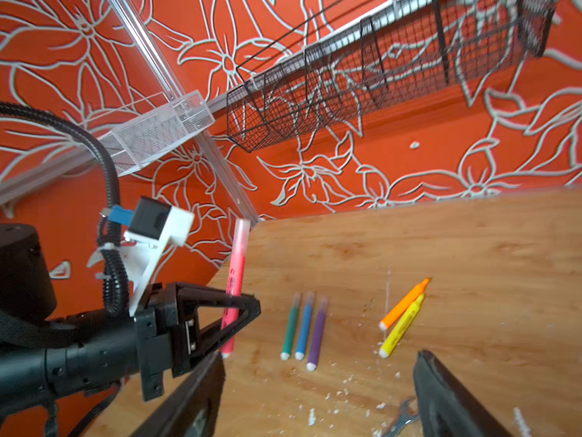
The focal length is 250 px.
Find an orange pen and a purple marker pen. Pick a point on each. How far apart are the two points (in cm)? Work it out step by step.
Orange pen: at (414, 293), depth ≈ 43.7 cm
Purple marker pen: at (311, 366), depth ≈ 41.5 cm
Gap across the image ≈ 20.6 cm
Depth gap = 43.7 − 41.5 = 2.2 cm
Straight-line distance = √(gap across the image² + depth gap²) = √(20.6² + 2.2²) = 20.7 cm
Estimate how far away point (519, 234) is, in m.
0.456
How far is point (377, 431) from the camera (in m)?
0.322
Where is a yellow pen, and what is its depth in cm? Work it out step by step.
Pixel: (394, 337)
Opposite edges: (381, 357), (424, 293)
Size in pixels = √((424 − 381)² + (357 − 293)²) = 77 px
True size ≈ 12.5 cm
Depth = focal length × true size / size in pixels = 250 × 12.5 / 77 = 40.6 cm
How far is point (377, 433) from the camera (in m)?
0.320
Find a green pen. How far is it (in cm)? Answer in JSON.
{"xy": [296, 299], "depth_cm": 55.2}
